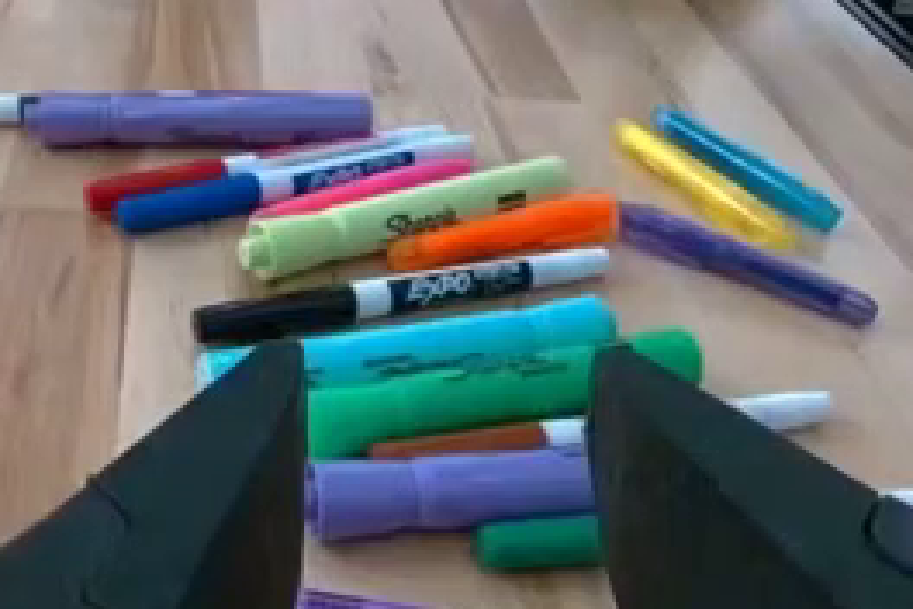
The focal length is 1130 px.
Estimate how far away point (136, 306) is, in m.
0.331
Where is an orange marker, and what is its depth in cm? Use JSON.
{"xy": [572, 219], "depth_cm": 38.1}
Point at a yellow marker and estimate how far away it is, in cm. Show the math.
Pixel: (731, 205)
Edges: (616, 136), (792, 247)
Size in pixels = √((792 - 616)² + (247 - 136)²) = 208 px
Actual size ≈ 8.0 cm
Depth = focal length × actual size / size in pixels = 1130 × 8.0 / 208 = 43.5 cm
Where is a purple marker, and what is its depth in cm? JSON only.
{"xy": [63, 115], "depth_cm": 39.4}
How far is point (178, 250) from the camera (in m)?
0.356
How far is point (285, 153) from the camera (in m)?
0.412
